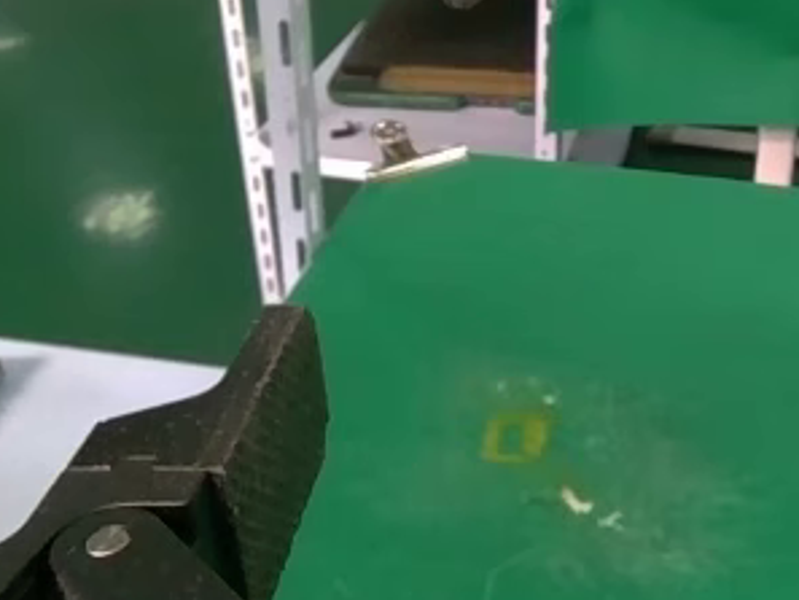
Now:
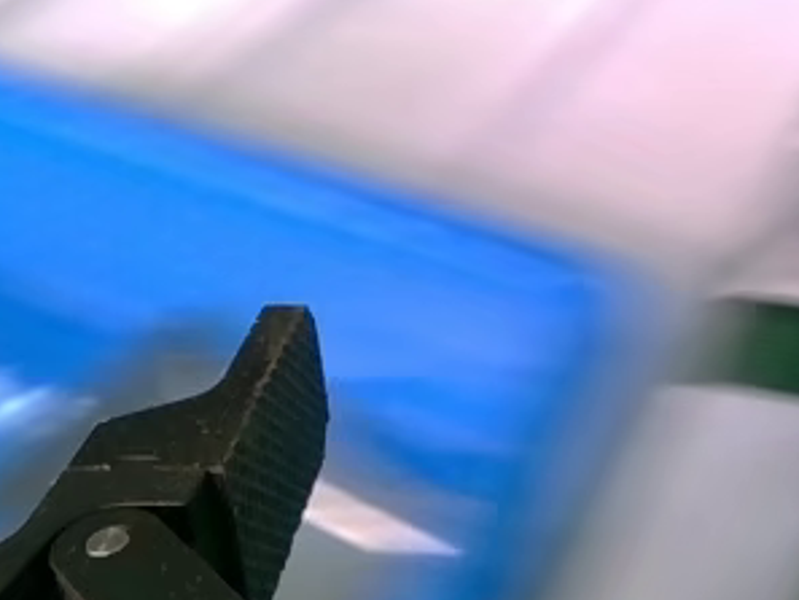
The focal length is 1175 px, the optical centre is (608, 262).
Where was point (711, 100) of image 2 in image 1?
out of view
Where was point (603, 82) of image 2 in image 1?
out of view
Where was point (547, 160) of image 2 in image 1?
out of view
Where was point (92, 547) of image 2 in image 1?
on the gripper
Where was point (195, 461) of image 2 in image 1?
on the gripper
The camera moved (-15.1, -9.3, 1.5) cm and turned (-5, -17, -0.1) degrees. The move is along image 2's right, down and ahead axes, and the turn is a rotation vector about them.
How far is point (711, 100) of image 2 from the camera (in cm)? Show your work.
In image 1: out of view, so can't triangulate
Depth by eye ≈ 41.8 cm
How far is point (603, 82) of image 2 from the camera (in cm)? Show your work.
In image 1: out of view, so can't triangulate
Depth by eye ≈ 43.4 cm
